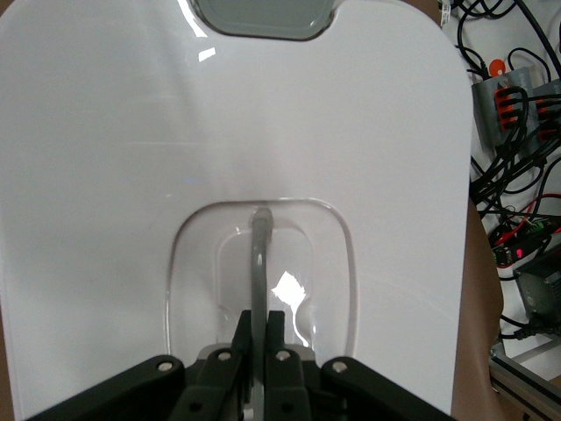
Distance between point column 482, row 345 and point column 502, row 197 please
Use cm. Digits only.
22.7
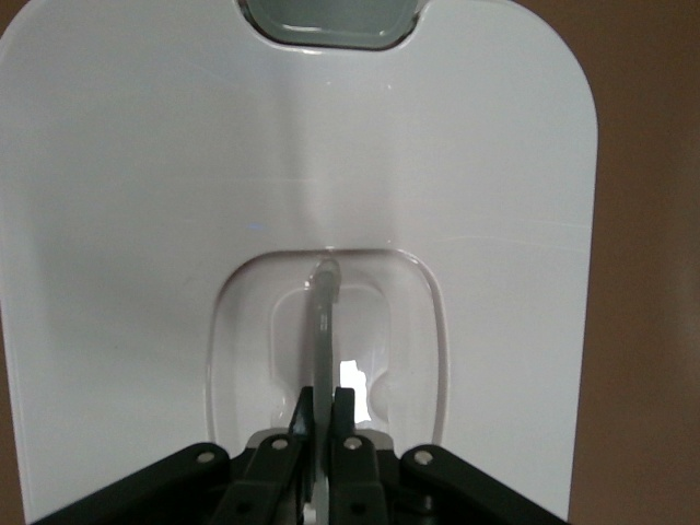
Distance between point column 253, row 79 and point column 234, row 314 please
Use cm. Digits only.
8.9
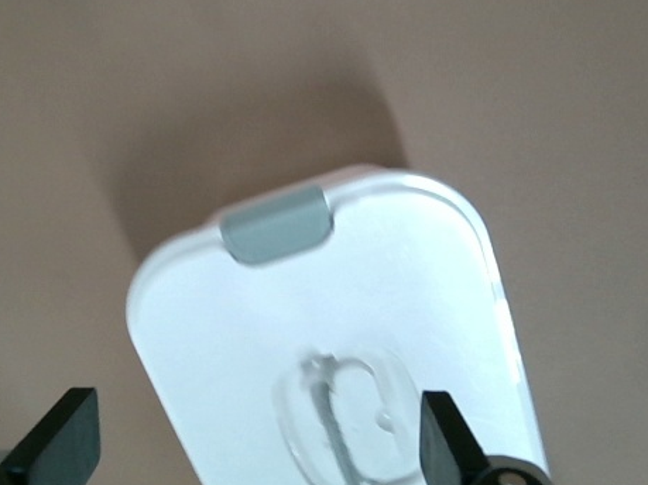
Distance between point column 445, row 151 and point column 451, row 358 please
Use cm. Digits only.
18.6
